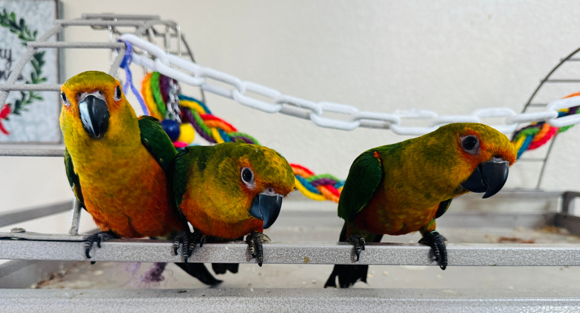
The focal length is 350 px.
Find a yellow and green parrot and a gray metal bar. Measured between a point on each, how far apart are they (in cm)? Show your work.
Yellow and green parrot: pixel (119, 165), depth: about 20.1 cm
Gray metal bar: pixel (76, 45), depth: about 26.9 cm
Offset across the image: about 11.3 cm
Depth offset = 26.9 - 20.1 = 6.8 cm
Distance = sqrt(offset across the image^2 + depth offset^2) = sqrt(11.3^2 + 6.8^2) = 13.2 cm
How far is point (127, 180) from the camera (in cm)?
20.8
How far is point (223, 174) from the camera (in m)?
0.203
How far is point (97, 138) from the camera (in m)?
0.189
